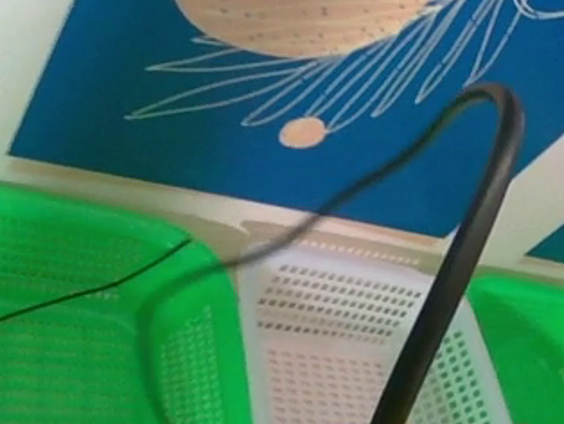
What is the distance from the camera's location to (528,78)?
0.533 meters

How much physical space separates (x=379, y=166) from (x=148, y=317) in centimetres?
23.1

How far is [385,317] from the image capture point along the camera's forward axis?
2.321 ft

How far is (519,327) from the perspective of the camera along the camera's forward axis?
0.844 metres

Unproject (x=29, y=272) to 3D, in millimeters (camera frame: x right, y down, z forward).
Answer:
(-191, 46, 562)

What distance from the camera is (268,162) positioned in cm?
56.1

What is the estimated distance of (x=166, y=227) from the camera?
57.2cm

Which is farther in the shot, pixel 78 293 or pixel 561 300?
pixel 561 300

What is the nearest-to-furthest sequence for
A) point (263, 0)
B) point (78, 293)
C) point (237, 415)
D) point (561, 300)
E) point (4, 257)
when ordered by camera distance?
point (263, 0)
point (237, 415)
point (4, 257)
point (78, 293)
point (561, 300)

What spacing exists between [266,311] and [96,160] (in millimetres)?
220

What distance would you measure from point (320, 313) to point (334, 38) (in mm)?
298

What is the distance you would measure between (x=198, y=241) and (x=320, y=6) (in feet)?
0.740

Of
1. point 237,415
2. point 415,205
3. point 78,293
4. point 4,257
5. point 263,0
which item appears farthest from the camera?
point 415,205

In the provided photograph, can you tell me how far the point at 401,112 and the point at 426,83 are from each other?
0.107ft

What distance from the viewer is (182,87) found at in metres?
0.479

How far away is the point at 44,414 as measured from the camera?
0.533m

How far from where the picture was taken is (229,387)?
0.522 m

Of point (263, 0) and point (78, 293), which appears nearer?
point (263, 0)

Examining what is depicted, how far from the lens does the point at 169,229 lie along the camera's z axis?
1.876 feet

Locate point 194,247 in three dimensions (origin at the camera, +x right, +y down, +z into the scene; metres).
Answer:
(-0.069, 0.028, 0.578)

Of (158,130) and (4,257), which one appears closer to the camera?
(158,130)

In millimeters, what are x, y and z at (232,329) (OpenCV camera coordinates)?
(-37, 90, 547)

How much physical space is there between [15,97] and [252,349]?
0.240 meters
